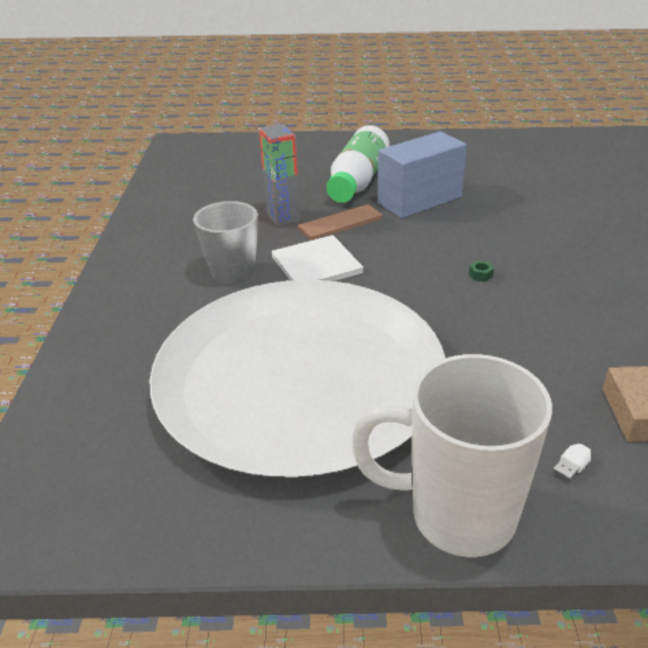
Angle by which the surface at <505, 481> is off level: 87 degrees
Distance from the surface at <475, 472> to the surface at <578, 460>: 13cm
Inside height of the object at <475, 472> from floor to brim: 9cm
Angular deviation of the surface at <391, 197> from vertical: 0 degrees
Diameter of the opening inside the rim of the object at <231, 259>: 5cm
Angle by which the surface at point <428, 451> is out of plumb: 2 degrees
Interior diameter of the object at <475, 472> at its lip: 7cm
